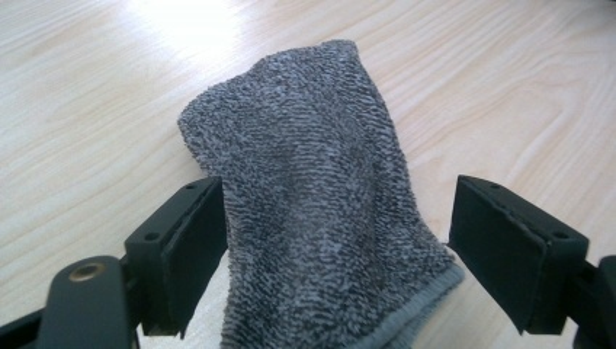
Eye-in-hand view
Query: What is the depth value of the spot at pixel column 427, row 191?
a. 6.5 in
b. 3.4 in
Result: a
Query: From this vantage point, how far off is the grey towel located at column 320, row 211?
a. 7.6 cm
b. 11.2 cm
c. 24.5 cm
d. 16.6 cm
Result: b
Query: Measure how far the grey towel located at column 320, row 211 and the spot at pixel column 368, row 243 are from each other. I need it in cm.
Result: 2.0 cm
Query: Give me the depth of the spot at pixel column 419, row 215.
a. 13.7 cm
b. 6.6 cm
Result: a
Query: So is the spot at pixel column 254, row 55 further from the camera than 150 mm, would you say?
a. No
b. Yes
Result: b
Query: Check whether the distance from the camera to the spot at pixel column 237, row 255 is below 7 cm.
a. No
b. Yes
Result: a
